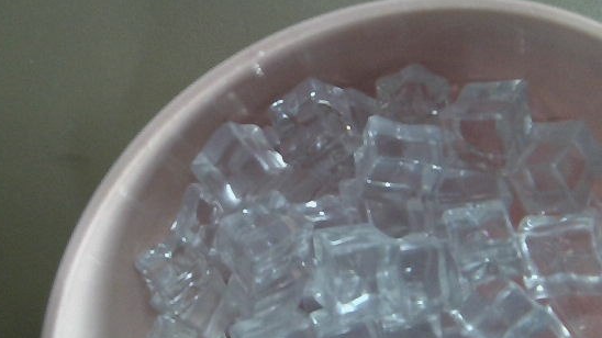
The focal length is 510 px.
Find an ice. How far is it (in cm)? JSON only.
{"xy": [488, 120], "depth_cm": 16.4}
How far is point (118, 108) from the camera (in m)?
0.215
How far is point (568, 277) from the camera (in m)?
0.169
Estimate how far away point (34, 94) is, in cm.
21.3
